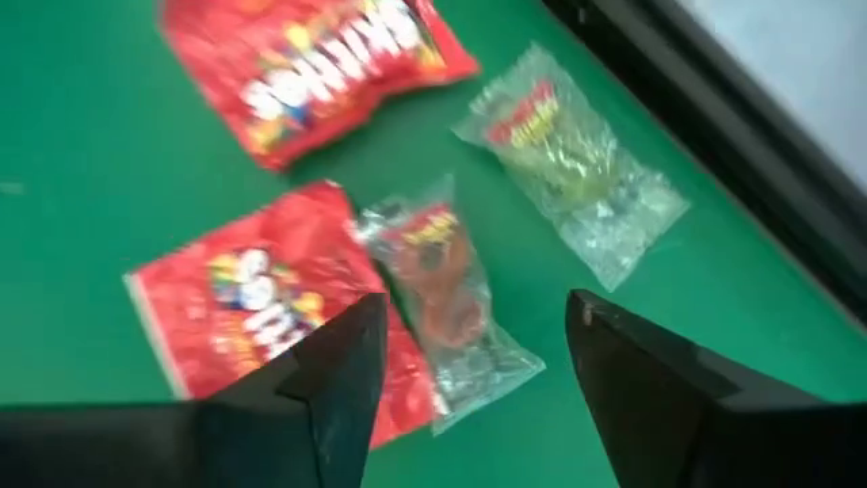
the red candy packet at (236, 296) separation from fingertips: 0.076 m
